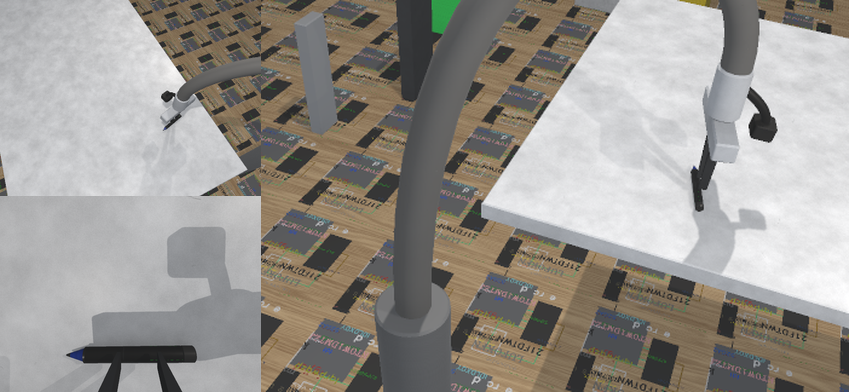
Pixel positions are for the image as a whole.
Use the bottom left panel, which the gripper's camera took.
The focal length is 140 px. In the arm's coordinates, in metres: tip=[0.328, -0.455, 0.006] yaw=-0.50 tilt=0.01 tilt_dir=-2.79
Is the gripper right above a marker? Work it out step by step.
Marker: pixel (136, 354)
Where the gripper would land: (138, 353)
Error right in the image ≈ -0.002 m
Error up in the image ≈ 0.000 m
Image right, in the arm's axes = (cos(yaw), sin(yaw)) = (cos(-0.50), sin(-0.50)) = (0.878, -0.479)
Image up, in the arm's axes = (-sin(yaw), cos(yaw)) = (0.479, 0.878)
Move = error right × image right + error up × image up = -0.002 × (0.878, -0.479) + 0.000 × (0.479, 0.878) = (-0.002, 0.001) m
New position = tip + move = (0.328, -0.455) + (-0.002, 0.001) = (0.326, -0.454) m
Length of the move = √((-0.002)² + 0.001²) = 0.002 m
Lined up (within 0.02 m)? 0.002 < 0.02, so yes
